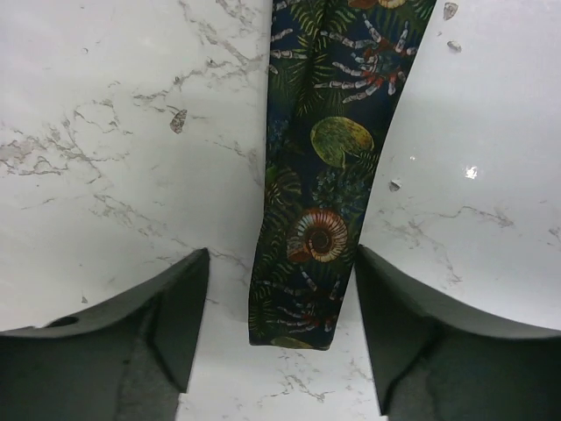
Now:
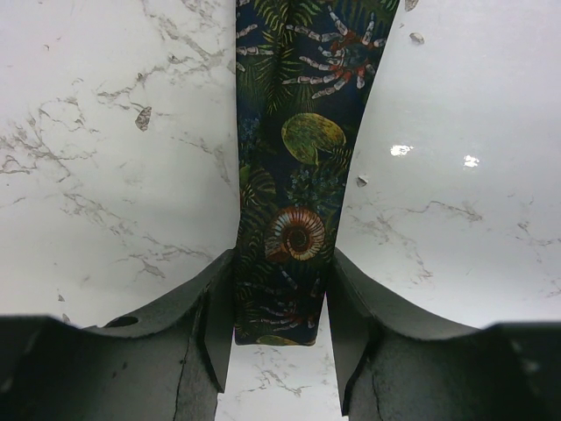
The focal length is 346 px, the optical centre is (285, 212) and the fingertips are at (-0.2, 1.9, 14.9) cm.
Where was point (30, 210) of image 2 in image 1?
[58, 211]
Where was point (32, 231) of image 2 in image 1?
[60, 232]
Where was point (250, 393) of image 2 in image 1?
[272, 398]
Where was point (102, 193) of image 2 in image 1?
[133, 195]
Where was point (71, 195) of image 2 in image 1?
[101, 196]
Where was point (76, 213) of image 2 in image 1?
[105, 215]
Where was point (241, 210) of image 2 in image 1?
[265, 208]
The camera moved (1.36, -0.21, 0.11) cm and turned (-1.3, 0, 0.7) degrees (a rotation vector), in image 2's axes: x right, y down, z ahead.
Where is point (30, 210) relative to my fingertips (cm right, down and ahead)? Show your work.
Match in image 1: (58, 211)
Lens distortion: small
Corrected for the turn = (58, 211) rotated by (1.3, 0, -0.7) degrees = (58, 206)
Parallax in x = 58 - 30 = 28 px
Pixels from centre = 58 - 285 = -227 px
Depth = (focal length · move right - pixels from centre · move ahead) / parallax = (346 · 1.36 - (-227) · 0.11) / 28 = (470.56 - (-24.97)) / 28 = 495.53 / 28 = 17.7 cm
Right of the camera ≈ -13.3 cm
Down from the camera ≈ -0.1 cm
Offset = (right, down, depth) - fingertips = (-13.3, -0.1, 17.7) - (-0.2, 1.9, 14.9) = (-13.1, -2.0, 2.8) cm
If I closed now, would that point be between the fingertips? no
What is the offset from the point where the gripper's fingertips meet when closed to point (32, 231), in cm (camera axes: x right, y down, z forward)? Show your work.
Match in image 1: (60, 232)
Lens distortion: small
Corrected for the turn = (60, 232) rotated by (1.3, 0, -0.7) degrees = (60, 227)
Parallax in x = 60 - 32 = 28 px
Pixels from centre = 60 - 285 = -225 px
Depth = (focal length · move right - pixels from centre · move ahead) / parallax = (346 · 1.36 - (-225) · 0.11) / 28 = (470.56 - (-24.75)) / 28 = 495.31 / 28 = 17.7 cm
Right of the camera ≈ -13.1 cm
Down from the camera ≈ 1.0 cm
Offset = (right, down, depth) - fingertips = (-13.1, 1.0, 17.7) - (-0.2, 1.9, 14.9) = (-12.9, -0.9, 2.8) cm
If I closed now, would that point be between the fingertips? no
